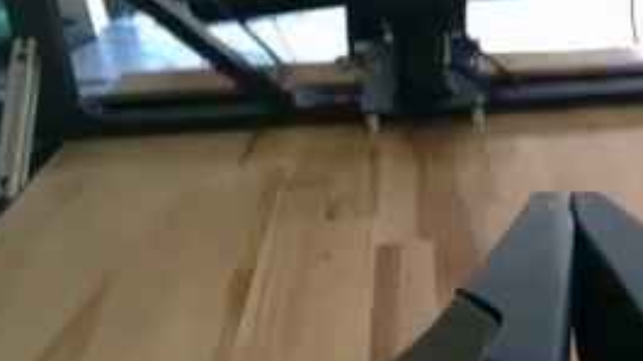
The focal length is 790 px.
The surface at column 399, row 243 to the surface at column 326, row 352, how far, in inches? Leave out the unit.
5.0
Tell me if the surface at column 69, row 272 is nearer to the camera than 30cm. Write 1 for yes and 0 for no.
0
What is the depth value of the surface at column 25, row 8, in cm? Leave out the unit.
79.3
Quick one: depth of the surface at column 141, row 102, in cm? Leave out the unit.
88.7
